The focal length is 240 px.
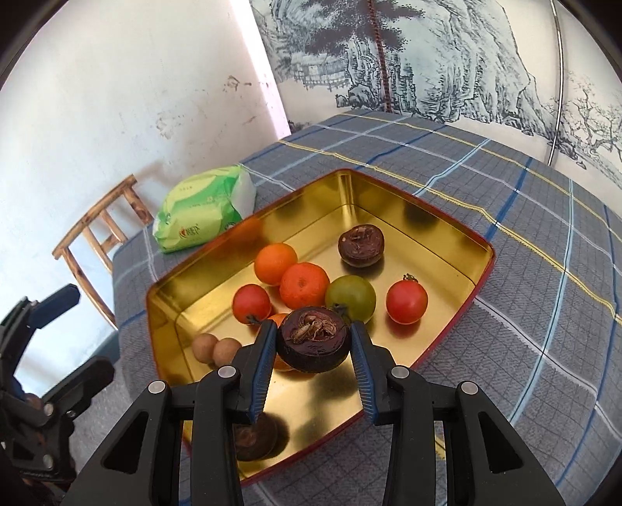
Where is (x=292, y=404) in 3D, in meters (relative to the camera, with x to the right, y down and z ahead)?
(-0.013, 0.098, 0.146)

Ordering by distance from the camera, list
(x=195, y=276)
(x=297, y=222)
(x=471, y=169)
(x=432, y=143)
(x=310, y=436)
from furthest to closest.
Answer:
(x=432, y=143) → (x=471, y=169) → (x=297, y=222) → (x=195, y=276) → (x=310, y=436)

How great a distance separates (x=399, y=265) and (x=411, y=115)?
598mm

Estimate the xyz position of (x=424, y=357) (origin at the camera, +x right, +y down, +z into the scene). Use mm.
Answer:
(59, 49, 108)

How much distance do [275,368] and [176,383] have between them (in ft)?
0.247

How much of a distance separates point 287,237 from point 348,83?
0.668m

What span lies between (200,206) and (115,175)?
75.3cm

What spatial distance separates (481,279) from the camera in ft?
0.411

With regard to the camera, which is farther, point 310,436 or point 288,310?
point 288,310

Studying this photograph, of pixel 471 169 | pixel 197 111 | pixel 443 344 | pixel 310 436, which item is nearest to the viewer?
pixel 310 436

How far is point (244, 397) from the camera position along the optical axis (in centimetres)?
6.9

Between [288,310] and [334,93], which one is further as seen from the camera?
[334,93]

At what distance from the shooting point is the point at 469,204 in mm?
236

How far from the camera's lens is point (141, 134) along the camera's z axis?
2.026 ft

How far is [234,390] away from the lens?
0.236ft

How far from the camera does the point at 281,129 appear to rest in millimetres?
982

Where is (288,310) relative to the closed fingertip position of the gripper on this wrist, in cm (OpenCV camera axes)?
(-2.1, 0.2, 6.7)

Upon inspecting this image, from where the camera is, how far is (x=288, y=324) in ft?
0.385

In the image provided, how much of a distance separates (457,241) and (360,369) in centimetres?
13.8

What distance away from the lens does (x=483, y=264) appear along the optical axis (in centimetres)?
14.7

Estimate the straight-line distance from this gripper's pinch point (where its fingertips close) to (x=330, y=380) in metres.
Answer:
0.052

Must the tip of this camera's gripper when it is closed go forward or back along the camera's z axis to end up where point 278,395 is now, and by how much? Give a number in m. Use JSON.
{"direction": "forward", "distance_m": 0.023}

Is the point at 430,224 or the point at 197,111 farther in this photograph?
the point at 197,111

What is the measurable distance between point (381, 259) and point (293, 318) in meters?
0.123

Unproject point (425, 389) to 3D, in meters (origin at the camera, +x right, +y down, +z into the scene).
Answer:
(0.039, 0.043, 0.068)

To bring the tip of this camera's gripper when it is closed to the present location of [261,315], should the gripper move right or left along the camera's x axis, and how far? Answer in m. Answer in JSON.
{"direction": "left", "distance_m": 0.040}

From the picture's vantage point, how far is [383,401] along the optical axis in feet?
0.225
